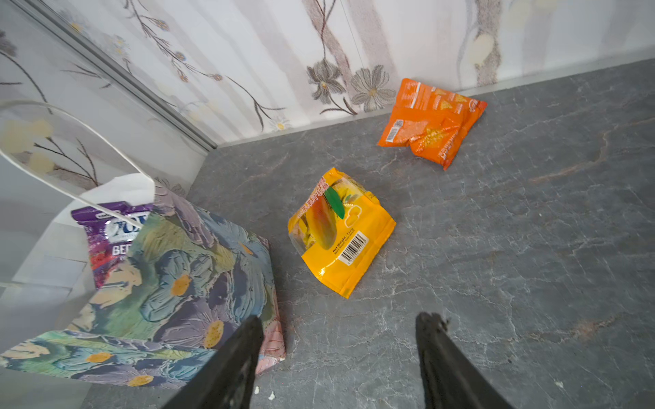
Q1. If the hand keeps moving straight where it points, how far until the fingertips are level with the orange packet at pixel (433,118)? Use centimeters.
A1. Looks like 33.6 centimeters.

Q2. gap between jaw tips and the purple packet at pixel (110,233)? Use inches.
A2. It's 13.6 inches.

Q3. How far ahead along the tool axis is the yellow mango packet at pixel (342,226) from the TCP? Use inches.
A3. Estimated 9.1 inches.

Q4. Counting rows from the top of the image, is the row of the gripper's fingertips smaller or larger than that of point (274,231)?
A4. The row number is larger for the gripper's fingertips.

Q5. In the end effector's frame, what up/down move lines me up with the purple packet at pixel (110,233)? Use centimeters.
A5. The up/down offset of the purple packet at pixel (110,233) from the tool axis, in the gripper's own frame, is 7.9 centimeters down.

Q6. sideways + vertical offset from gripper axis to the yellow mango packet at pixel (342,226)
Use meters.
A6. Move 0.012 meters to the right and 0.102 meters down.

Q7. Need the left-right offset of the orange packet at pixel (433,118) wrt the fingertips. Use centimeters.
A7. 16.2 centimeters to the right, approximately.

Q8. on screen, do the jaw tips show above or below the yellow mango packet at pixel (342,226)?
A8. In the image, the jaw tips are below the yellow mango packet at pixel (342,226).

